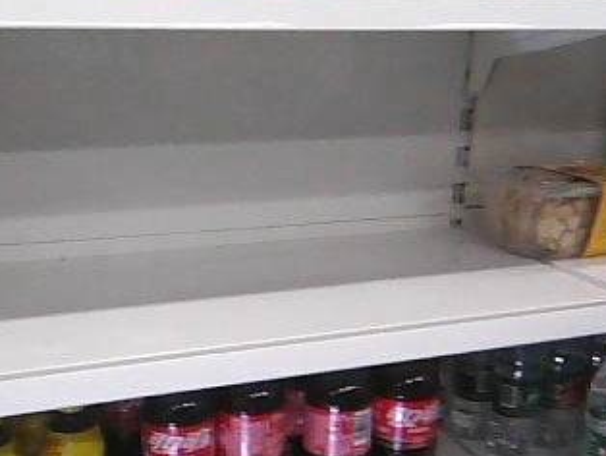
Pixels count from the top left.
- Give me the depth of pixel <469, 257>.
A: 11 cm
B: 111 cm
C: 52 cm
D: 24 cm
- B
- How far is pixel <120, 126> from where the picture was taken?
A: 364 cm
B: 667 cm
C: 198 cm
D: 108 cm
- D
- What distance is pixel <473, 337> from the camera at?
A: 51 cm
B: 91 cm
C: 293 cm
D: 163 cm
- B
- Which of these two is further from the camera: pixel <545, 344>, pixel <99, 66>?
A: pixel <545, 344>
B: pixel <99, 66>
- A
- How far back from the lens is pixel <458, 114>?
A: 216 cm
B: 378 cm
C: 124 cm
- C
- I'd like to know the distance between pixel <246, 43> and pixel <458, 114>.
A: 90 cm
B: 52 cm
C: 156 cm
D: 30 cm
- D
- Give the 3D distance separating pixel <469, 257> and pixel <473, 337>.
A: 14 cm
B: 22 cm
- B
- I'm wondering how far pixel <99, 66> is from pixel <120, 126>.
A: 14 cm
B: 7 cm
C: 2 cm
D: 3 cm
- B
